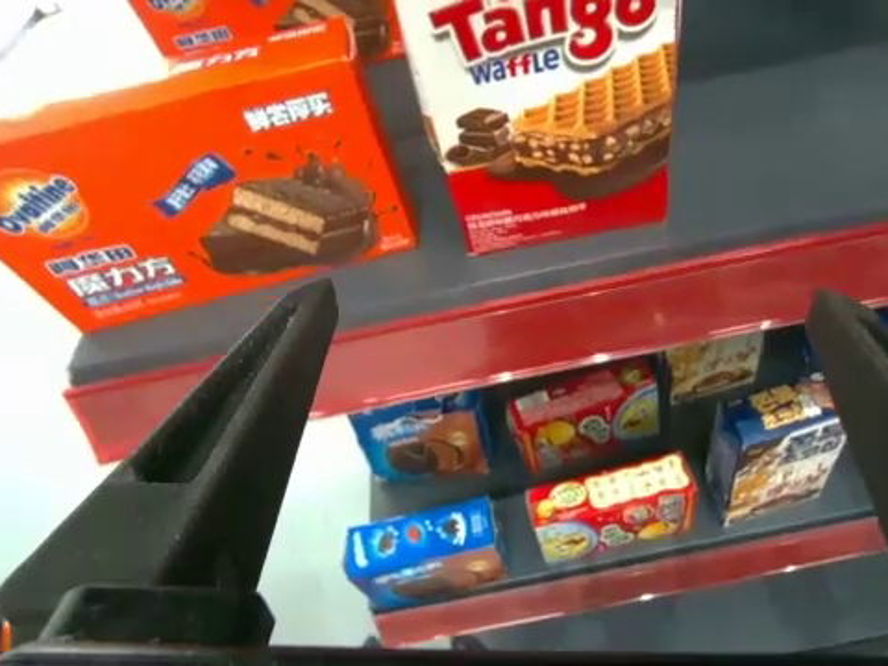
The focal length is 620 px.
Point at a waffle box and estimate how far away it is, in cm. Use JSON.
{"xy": [548, 108], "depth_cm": 23.7}
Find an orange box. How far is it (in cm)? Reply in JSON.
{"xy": [182, 171], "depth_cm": 24.7}
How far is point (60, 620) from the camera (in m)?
0.06
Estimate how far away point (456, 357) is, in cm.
28.4
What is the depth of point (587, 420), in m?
0.60
